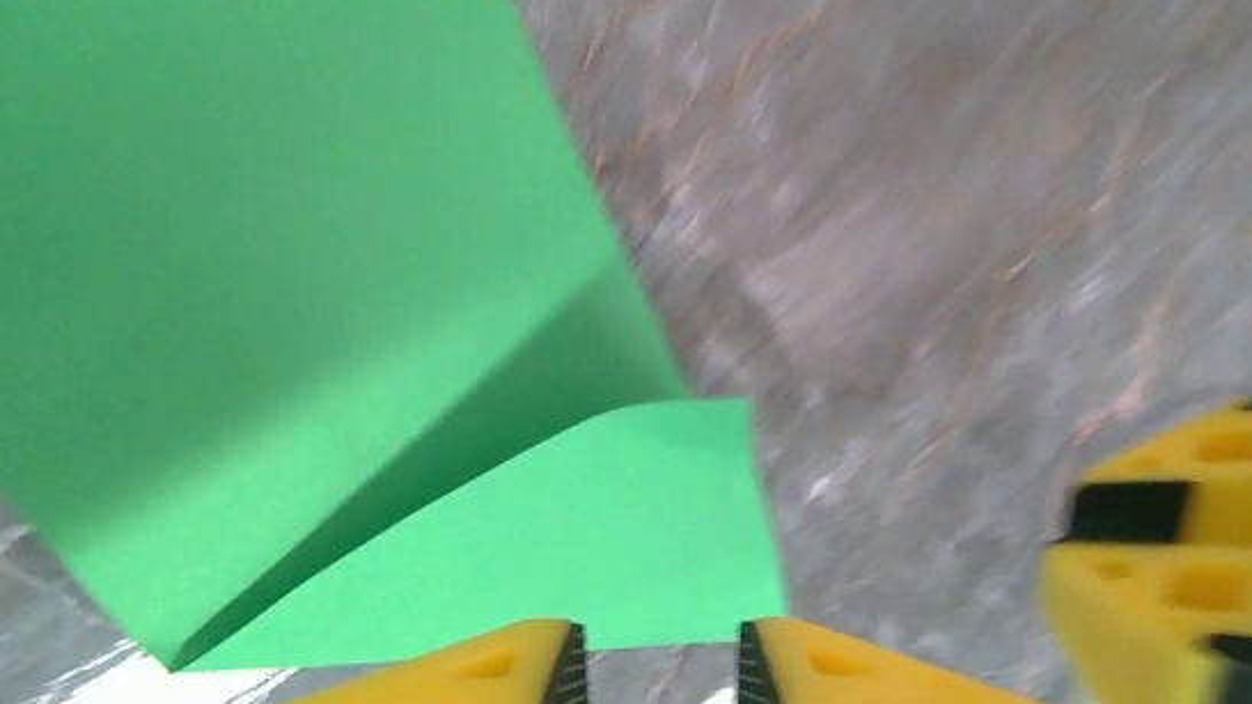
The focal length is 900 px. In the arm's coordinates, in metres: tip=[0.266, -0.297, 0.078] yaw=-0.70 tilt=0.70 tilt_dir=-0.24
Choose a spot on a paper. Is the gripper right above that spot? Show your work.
Paper: pixel (544, 528)
Where the gripper would land: (414, 485)
Error right in the picture ≈ 0.023 m
Error up in the picture ≈ -0.012 m
Picture right, in the arm's axes = (cos(yaw), sin(yaw)) = (cos(-0.70), sin(-0.70)) = (0.765, -0.644)
Picture up, in the arm's axes = (-sin(yaw), cos(yaw)) = (0.644, 0.765)
Move = error right · picture right + error up · picture up = 0.023 · (0.765, -0.644) + (-0.012) · (0.644, 0.765) = (0.010, -0.024) m
Goal = tip + move = (0.266, -0.297) + (0.010, -0.024) = (0.276, -0.321) m
Distance to move = √(0.010² + (-0.024)²) = 0.026 m
Lined up (within 0.02 m)? 0.026 ≥ 0.02, so no
